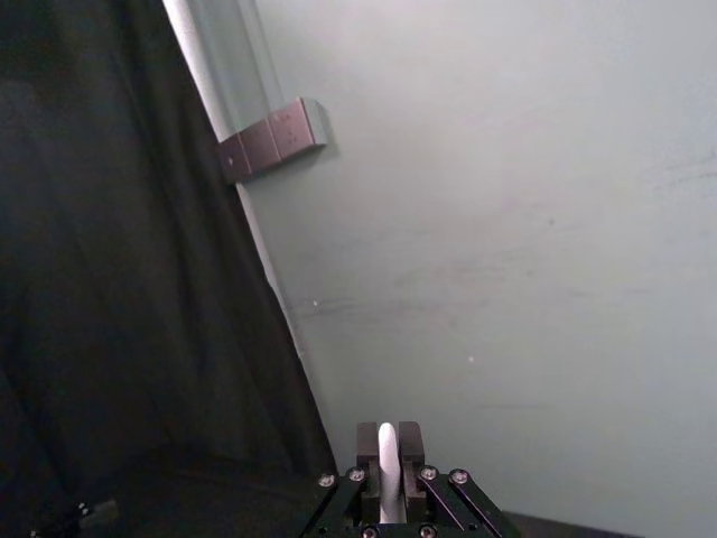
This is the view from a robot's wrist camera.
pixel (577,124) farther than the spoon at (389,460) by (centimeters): 44.1
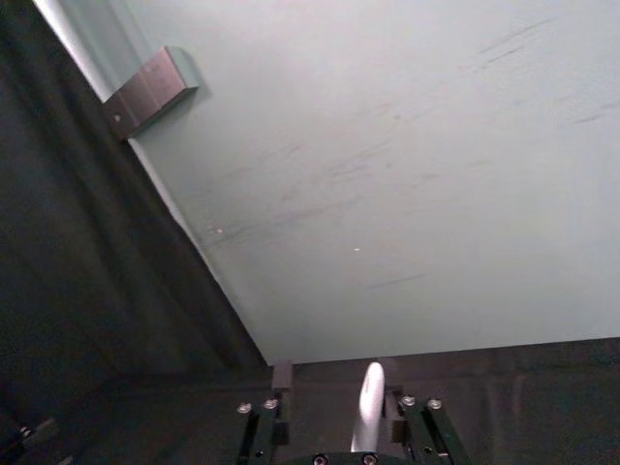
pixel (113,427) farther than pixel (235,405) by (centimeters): 10.8
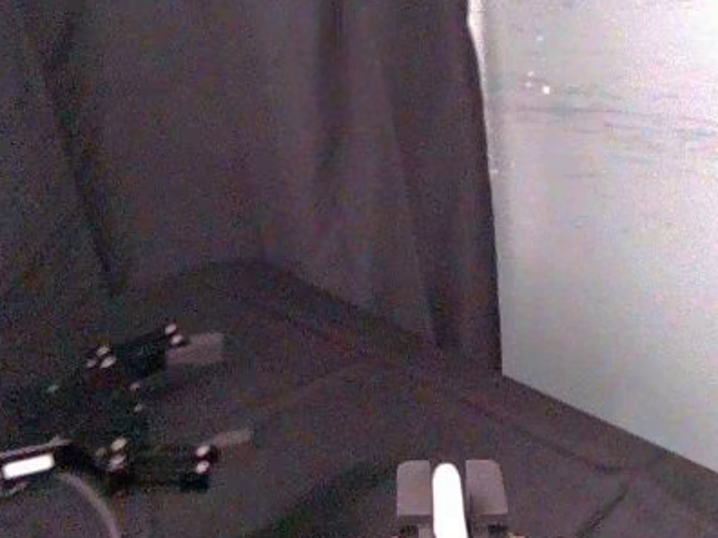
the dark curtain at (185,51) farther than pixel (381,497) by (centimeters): 30.5
